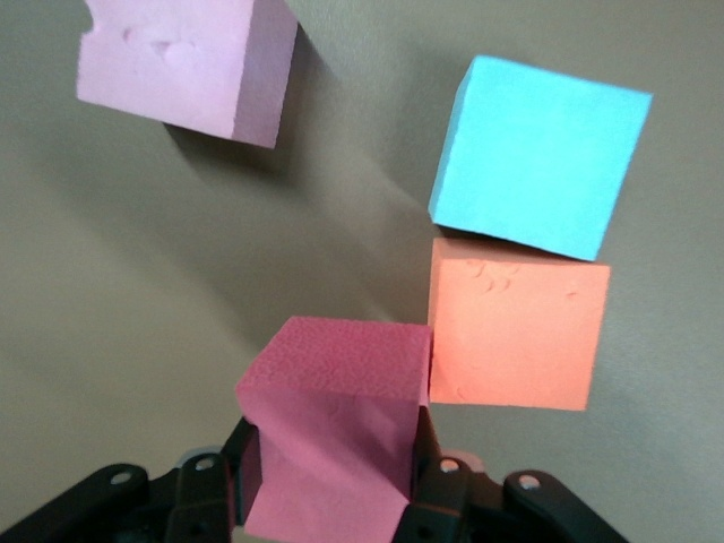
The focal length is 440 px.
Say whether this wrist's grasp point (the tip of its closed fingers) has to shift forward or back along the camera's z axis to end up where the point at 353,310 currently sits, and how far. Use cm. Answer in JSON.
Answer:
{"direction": "forward", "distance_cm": 7.0}

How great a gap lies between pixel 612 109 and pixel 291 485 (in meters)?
0.16

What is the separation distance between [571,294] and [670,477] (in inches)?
6.15

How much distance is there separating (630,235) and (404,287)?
11.3 centimetres

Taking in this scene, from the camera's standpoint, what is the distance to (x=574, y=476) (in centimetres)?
24.4

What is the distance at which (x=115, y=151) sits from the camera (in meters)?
0.23

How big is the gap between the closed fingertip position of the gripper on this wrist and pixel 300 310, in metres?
0.09

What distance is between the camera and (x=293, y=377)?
0.455 ft

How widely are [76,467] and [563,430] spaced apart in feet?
0.97

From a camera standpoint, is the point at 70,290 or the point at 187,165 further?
the point at 70,290

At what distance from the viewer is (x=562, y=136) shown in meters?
0.15

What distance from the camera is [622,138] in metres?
0.15

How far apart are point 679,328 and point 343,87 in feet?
0.68

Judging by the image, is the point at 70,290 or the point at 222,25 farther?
the point at 70,290

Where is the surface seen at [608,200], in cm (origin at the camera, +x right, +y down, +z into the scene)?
(8.5, -2.7, 15.3)

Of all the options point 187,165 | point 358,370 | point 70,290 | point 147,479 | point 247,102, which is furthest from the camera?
point 70,290

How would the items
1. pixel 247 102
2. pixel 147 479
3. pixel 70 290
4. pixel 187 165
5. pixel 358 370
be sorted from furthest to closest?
pixel 70 290 → pixel 187 165 → pixel 247 102 → pixel 358 370 → pixel 147 479

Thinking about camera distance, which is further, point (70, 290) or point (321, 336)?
point (70, 290)

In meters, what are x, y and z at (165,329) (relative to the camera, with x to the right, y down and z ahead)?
(-0.113, 0.030, 0.247)

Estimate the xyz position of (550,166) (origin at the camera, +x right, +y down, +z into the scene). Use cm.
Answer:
(6.5, -3.8, 15.3)

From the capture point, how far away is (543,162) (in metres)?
0.15

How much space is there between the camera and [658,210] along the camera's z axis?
20.9 cm

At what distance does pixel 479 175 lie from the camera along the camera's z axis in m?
0.16

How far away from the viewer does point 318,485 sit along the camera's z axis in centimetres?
13.9

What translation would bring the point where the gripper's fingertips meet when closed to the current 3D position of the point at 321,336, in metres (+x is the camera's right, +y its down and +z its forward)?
(-0.007, -0.039, 0.006)

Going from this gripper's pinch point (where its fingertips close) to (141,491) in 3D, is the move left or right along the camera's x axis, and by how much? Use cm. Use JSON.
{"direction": "left", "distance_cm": 4.5}

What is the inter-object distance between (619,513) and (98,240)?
12.94 inches
